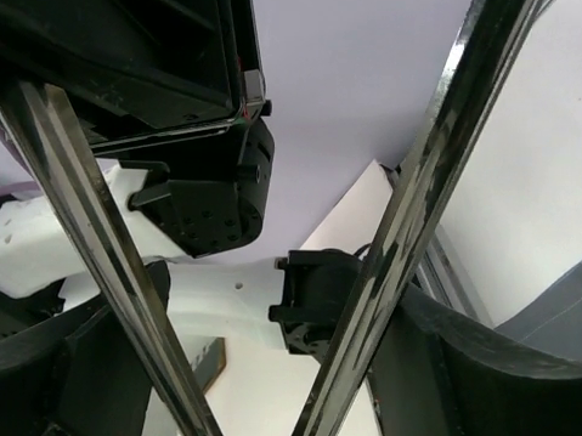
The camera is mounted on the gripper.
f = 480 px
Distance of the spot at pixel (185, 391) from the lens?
Approximately 4.6 in.
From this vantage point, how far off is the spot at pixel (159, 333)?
It's 4.3 in away.
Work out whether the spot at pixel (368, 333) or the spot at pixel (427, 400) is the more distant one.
The spot at pixel (368, 333) lies farther out.
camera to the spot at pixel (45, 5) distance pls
I'd say 2.9 in.
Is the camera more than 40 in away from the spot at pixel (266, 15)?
no
